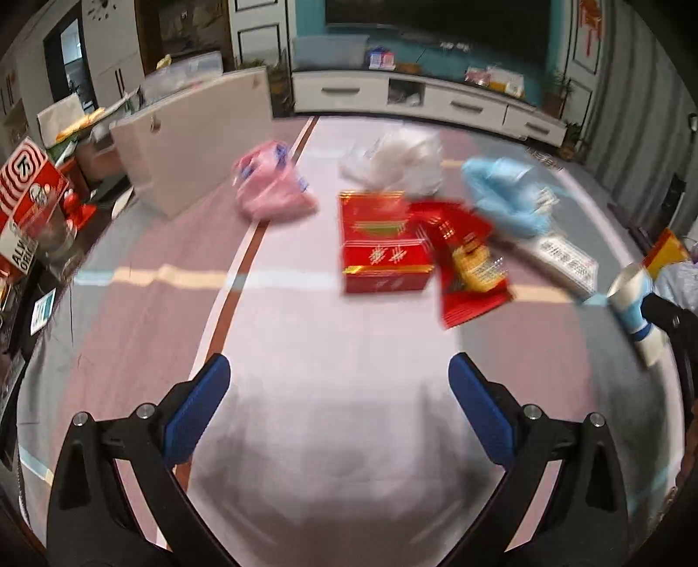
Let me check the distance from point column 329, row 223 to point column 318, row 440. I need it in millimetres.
166 mm
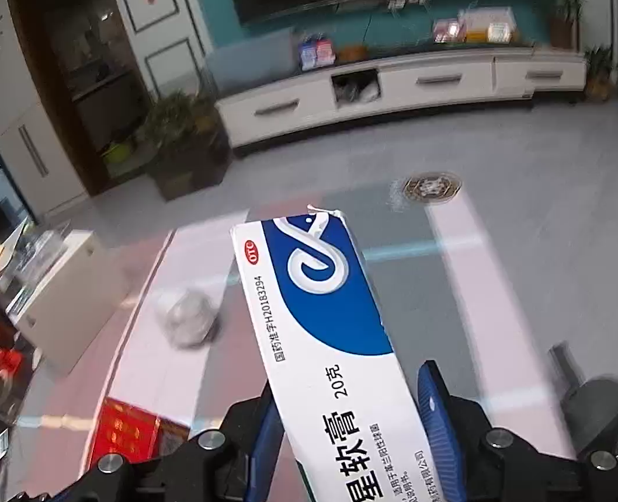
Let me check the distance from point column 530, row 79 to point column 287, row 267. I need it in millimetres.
2032 mm
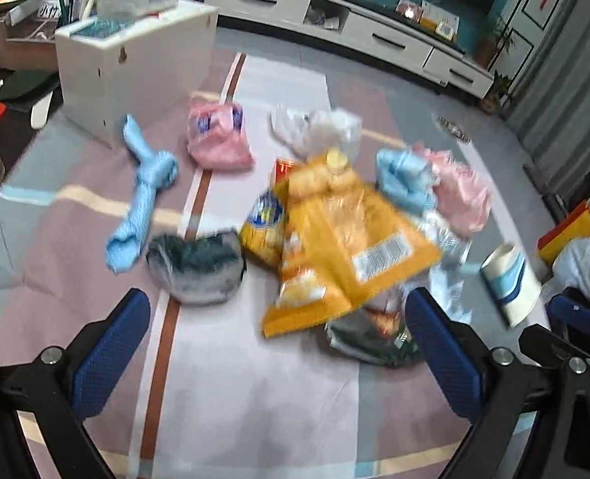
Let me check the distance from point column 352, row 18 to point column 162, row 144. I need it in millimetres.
1698 mm
